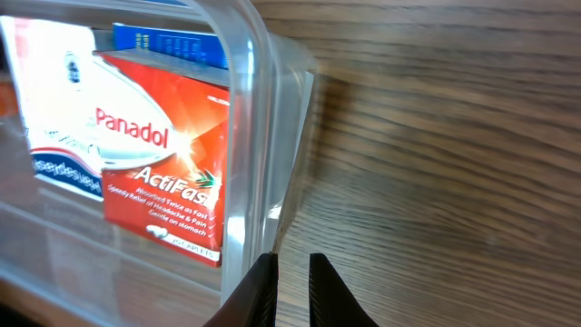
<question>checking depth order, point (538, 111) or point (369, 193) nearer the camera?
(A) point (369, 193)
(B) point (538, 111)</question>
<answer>B</answer>
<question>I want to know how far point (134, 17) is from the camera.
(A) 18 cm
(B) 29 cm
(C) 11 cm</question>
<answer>A</answer>
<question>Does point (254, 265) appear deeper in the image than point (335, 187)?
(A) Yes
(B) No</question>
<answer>B</answer>
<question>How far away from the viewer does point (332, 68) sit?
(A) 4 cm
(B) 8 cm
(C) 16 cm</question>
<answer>C</answer>
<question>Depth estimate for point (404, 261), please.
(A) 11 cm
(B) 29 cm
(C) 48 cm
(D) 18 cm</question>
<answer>D</answer>
